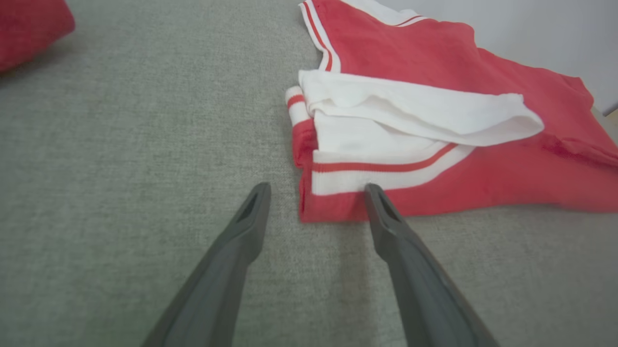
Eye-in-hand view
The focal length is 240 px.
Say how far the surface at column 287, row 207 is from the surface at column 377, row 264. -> 4.7 cm
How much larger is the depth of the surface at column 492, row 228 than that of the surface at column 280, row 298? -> 4.9 cm
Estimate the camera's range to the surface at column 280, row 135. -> 12.0 cm
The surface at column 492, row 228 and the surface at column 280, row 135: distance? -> 13.4 cm
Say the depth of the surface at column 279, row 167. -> 11.1 cm
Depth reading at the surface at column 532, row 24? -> 54.9 cm
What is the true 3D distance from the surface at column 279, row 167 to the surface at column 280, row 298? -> 5.7 cm
